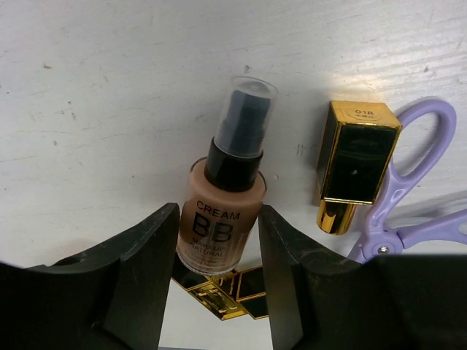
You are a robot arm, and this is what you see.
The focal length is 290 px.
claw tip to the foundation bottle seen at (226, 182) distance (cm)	3.4
